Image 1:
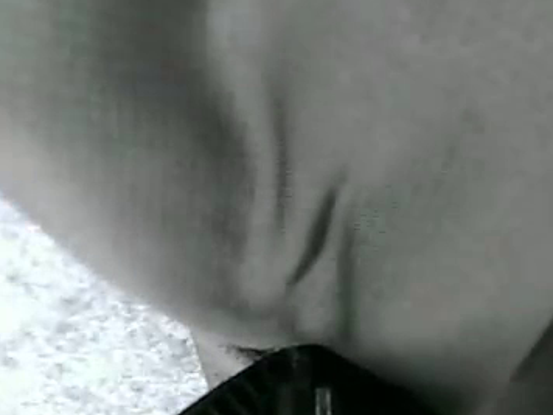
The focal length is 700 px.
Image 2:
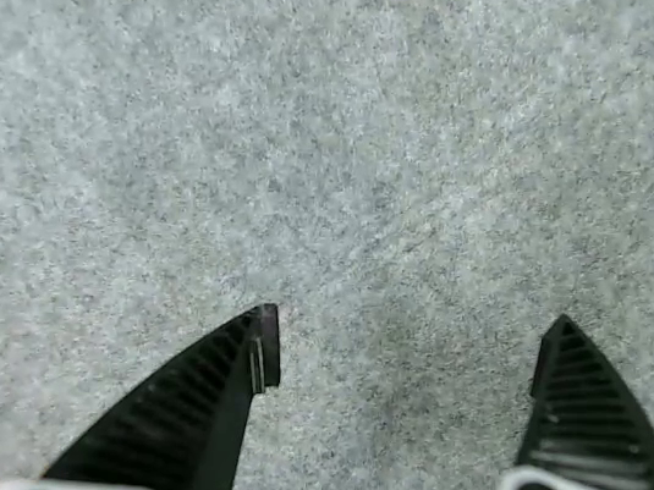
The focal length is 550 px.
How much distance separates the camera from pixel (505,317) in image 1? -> About 4.4 inches
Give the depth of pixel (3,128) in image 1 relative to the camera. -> About 4.2 inches
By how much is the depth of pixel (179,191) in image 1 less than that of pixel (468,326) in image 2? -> 3.2 inches
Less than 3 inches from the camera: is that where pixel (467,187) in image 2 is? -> Nope
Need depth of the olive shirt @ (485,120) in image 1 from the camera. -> About 3.9 inches
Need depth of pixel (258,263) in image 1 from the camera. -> About 4.5 inches
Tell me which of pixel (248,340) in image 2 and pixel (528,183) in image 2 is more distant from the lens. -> Pixel (528,183) in image 2
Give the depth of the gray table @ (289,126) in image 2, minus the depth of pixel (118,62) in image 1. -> 2.9 inches
